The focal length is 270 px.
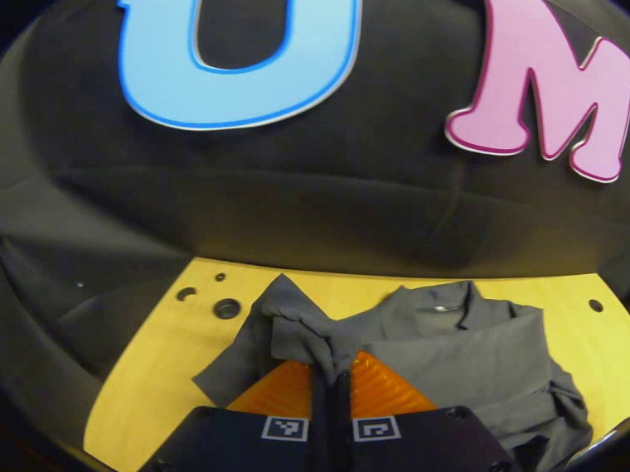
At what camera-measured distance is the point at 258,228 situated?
1.298 feet

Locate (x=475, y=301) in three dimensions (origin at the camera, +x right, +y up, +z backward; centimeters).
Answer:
(29.7, -14.3, -41.7)

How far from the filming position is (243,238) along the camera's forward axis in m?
0.421

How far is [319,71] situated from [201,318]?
1.462 ft

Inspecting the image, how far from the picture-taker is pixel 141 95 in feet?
0.767

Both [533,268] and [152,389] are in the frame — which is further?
[533,268]

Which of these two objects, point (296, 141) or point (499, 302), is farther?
point (499, 302)

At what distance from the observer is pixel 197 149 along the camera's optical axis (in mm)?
296

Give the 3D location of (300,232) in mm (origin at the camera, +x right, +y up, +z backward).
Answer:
(-22, 6, -394)

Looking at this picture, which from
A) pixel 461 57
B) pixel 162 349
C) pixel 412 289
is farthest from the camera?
pixel 412 289

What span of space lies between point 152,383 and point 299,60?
1.680 feet

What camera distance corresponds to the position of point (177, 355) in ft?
1.122

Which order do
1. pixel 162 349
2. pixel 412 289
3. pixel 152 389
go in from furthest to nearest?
pixel 412 289, pixel 162 349, pixel 152 389

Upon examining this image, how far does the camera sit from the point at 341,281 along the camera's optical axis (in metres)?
0.497

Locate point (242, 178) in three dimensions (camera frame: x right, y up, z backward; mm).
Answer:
(-94, 84, -327)

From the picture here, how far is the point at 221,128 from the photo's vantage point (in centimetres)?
27.2

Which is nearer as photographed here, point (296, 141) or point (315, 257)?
point (296, 141)

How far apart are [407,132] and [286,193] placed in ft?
0.567

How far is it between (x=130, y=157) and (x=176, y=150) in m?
0.090

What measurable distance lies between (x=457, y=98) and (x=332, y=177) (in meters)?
0.182

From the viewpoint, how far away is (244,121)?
26.4 cm

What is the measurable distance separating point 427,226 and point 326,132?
20.7 centimetres

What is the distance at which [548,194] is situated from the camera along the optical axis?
272 mm
